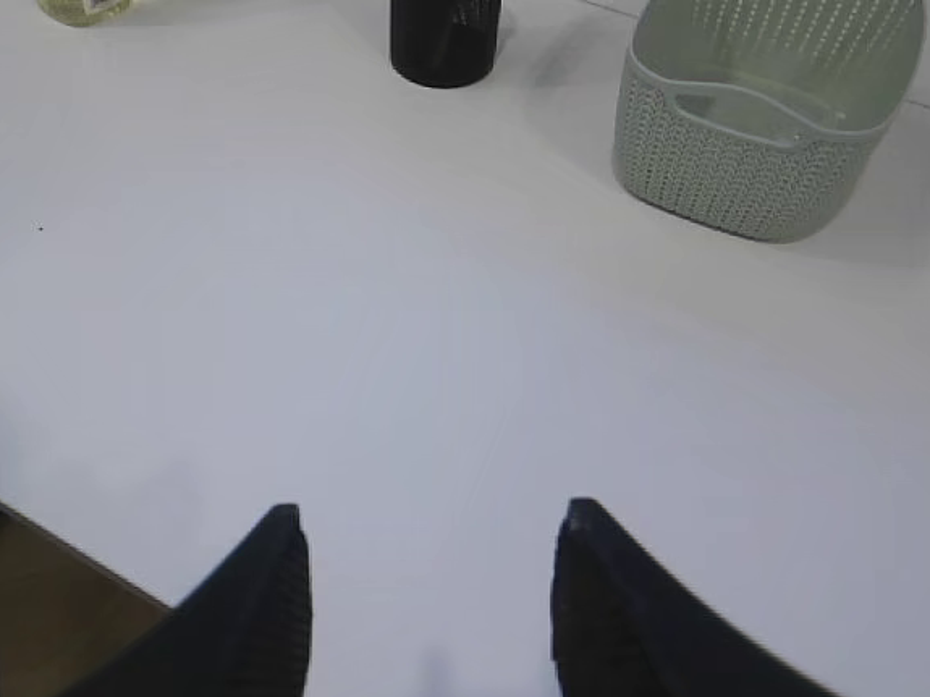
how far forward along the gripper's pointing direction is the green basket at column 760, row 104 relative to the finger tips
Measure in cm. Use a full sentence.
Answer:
The forward offset of the green basket at column 760, row 104 from the gripper's fingertips along the approach axis is 33 cm.
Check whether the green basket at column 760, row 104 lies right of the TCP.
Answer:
Yes.
